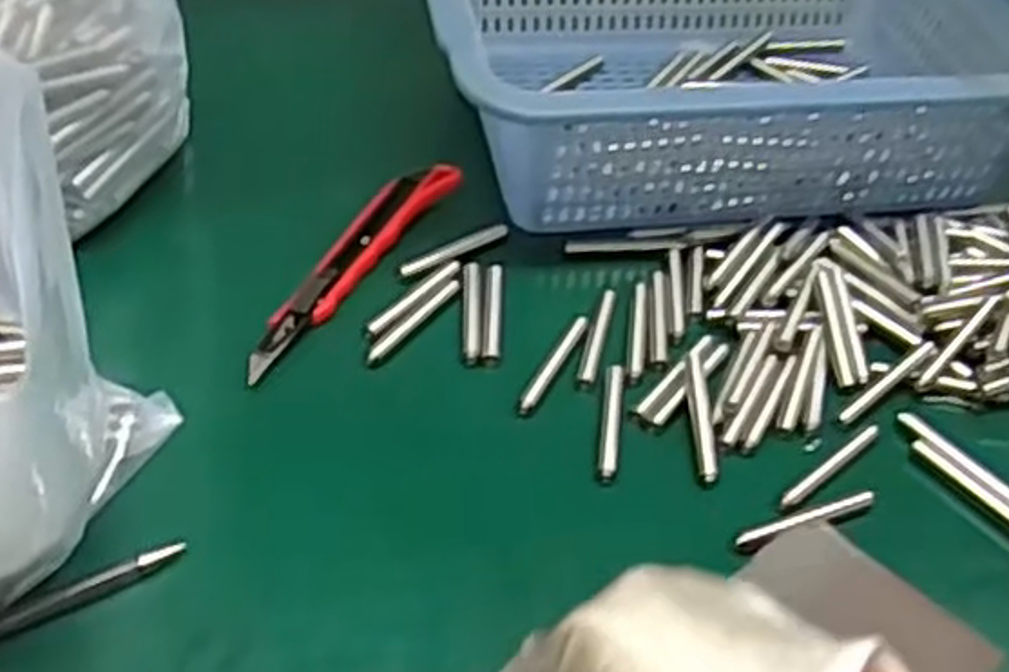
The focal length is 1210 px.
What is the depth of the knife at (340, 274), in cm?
52.5
